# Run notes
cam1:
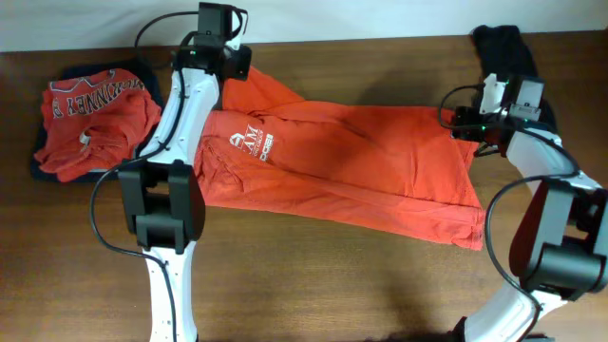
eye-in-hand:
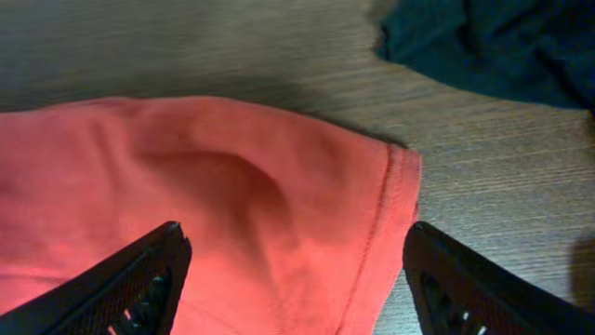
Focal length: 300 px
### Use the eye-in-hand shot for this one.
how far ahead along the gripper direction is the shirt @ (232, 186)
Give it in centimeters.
About 5.8 centimeters.

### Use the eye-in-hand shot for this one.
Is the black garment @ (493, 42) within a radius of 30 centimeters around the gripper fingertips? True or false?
True.

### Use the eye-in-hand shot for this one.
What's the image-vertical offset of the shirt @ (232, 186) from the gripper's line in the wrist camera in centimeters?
Up: 0.1 centimeters.

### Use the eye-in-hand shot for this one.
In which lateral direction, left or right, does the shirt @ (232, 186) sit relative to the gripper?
Left.

